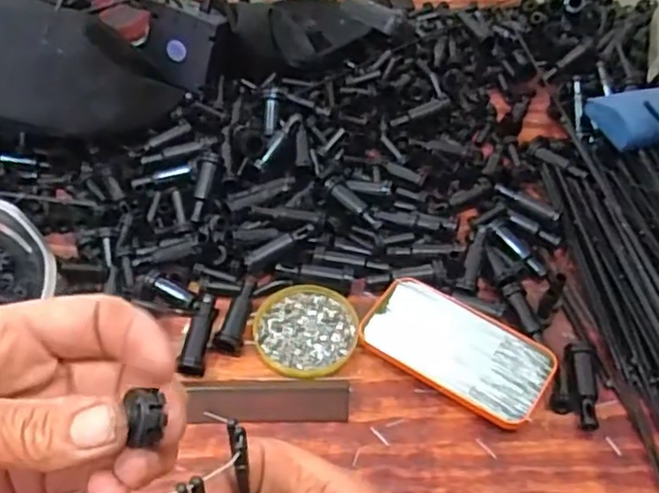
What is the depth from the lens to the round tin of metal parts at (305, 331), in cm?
55.2
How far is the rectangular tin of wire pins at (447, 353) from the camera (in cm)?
53.0
